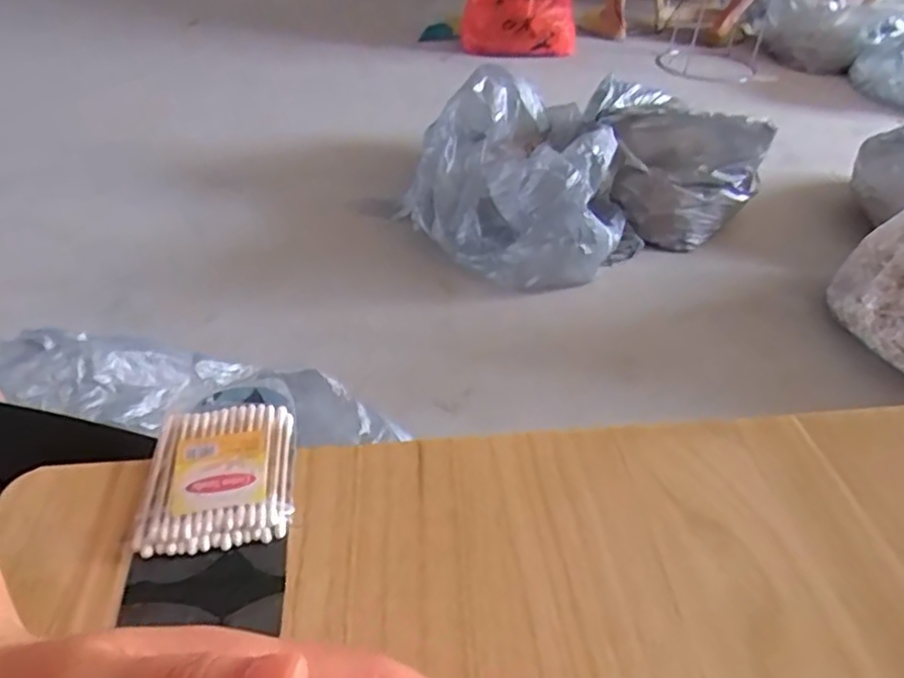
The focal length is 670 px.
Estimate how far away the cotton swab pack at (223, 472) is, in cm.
31.2
